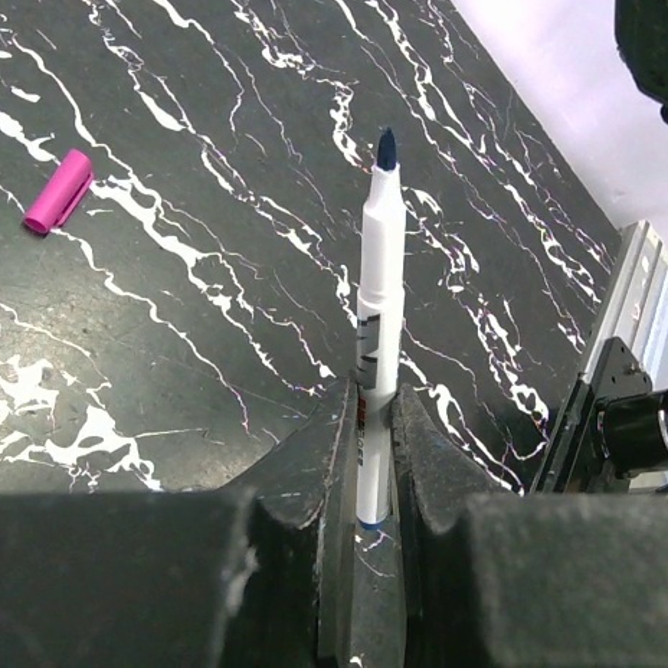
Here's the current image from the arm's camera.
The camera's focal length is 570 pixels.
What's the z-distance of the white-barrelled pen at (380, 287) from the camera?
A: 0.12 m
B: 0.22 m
A
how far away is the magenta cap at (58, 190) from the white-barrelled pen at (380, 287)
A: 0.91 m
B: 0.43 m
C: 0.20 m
C
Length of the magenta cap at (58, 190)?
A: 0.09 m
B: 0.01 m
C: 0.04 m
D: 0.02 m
C
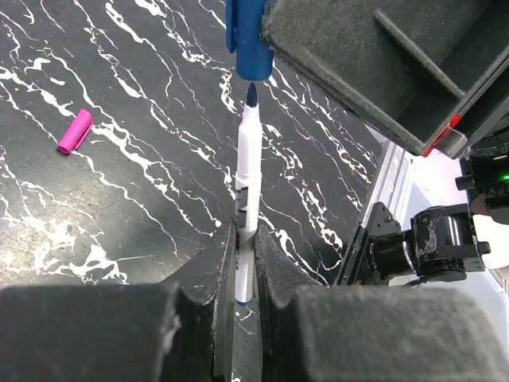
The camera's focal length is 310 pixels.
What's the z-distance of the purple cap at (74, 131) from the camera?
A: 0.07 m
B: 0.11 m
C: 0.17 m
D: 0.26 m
D
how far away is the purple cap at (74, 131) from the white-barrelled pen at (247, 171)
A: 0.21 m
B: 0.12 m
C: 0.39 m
A
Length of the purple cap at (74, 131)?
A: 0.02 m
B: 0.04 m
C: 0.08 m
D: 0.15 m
B
